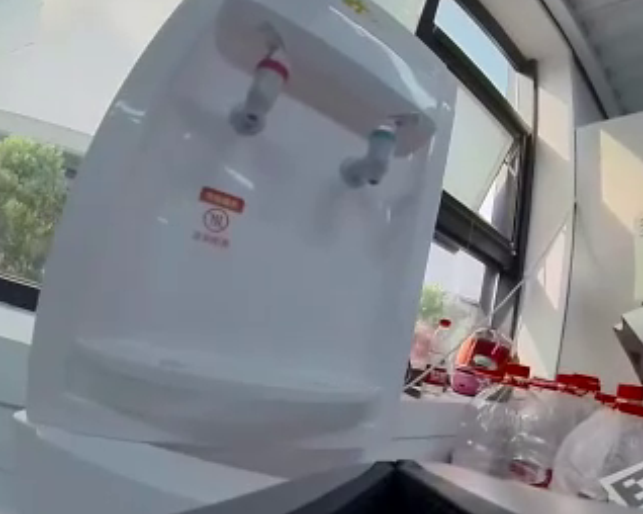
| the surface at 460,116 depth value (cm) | 137.6 |
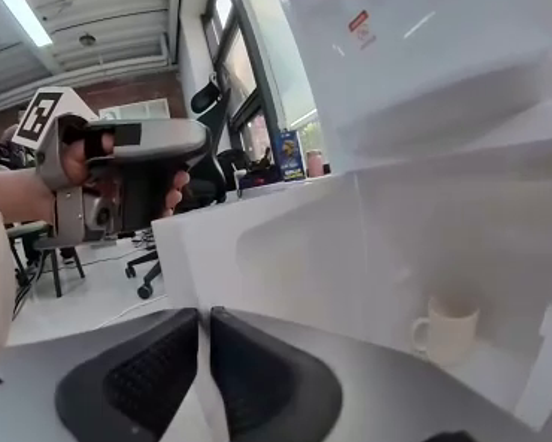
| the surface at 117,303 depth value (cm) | 86.7 |
